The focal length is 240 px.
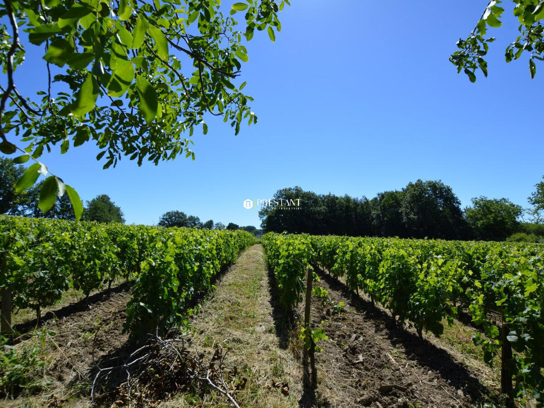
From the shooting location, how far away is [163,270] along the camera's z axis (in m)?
4.16

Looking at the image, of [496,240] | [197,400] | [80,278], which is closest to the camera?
[197,400]

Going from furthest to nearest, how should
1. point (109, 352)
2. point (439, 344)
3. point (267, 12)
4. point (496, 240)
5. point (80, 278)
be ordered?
point (496, 240) > point (80, 278) > point (439, 344) > point (109, 352) > point (267, 12)

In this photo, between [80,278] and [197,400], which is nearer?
[197,400]

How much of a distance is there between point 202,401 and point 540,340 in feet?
12.7

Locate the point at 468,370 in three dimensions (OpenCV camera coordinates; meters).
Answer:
(3.25, 2.74, 3.98)

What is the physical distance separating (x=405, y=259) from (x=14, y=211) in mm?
69928

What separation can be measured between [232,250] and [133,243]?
6.19 meters

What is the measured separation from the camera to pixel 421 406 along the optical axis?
3.18 meters

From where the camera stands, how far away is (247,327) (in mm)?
5320

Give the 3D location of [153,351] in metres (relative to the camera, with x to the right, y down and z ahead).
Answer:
(-1.68, 2.10, 3.43)

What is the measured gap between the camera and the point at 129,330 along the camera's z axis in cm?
417

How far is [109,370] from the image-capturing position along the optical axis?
3.53m

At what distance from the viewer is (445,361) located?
4180 millimetres

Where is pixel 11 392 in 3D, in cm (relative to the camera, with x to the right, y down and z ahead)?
(-304, 219, 281)

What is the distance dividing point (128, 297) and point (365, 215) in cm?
5470

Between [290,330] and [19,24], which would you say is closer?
[19,24]

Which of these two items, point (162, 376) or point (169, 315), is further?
point (169, 315)

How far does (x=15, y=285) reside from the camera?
4398 millimetres

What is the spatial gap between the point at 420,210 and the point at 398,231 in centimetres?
604

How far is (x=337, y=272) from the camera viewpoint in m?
9.77

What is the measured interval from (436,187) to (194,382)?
195ft

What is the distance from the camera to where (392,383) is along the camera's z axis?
11.8ft
